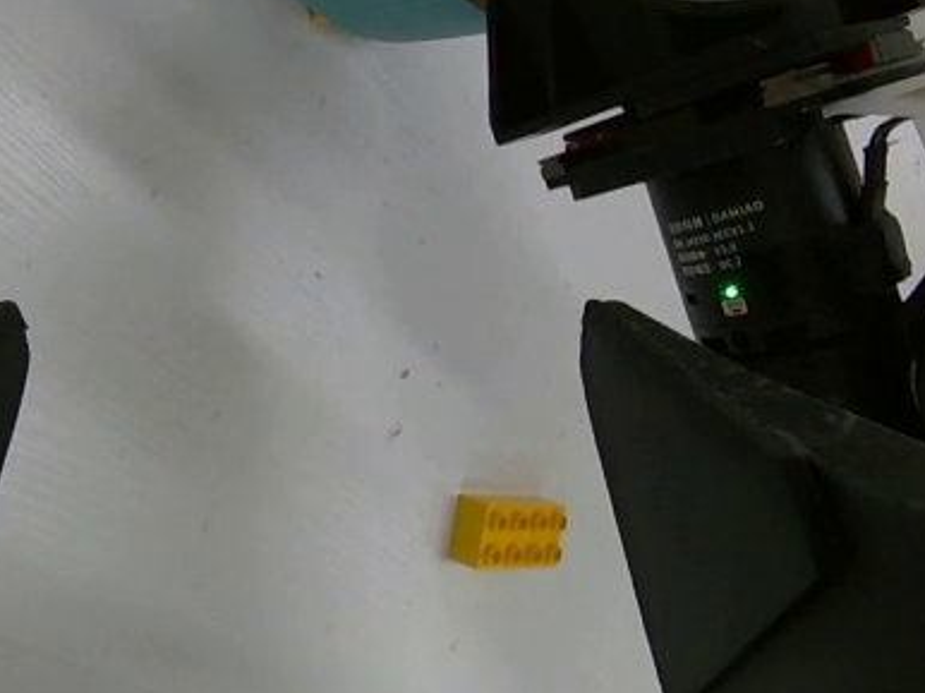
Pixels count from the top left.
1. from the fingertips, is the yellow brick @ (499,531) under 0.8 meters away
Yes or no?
yes
